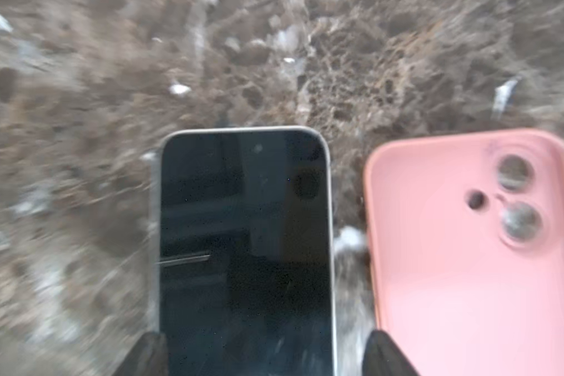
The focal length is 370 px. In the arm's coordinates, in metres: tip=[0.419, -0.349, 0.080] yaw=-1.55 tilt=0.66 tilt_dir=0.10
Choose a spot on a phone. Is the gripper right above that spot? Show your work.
Phone: pixel (242, 306)
Spot straight below the gripper: (270, 308)
Offset right in the picture ≈ -0.011 m
Offset up in the picture ≈ 0.001 m
Picture right, in the arm's axes = (cos(yaw), sin(yaw)) = (cos(-1.55), sin(-1.55)) = (0.021, -1.000)
Picture up, in the arm's axes = (-sin(yaw), cos(yaw)) = (1.000, 0.021)
Move = offset right × picture right + offset up × picture up = -0.011 × (0.021, -1.000) + 0.001 × (1.000, 0.021) = (0.001, 0.011) m
New position = tip + move = (0.419, -0.349) + (0.001, 0.011) = (0.420, -0.338) m
Length of the move = √(0.001² + 0.011²) = 0.011 m
Lined up (within 0.02 m)? 0.011 < 0.02, so yes
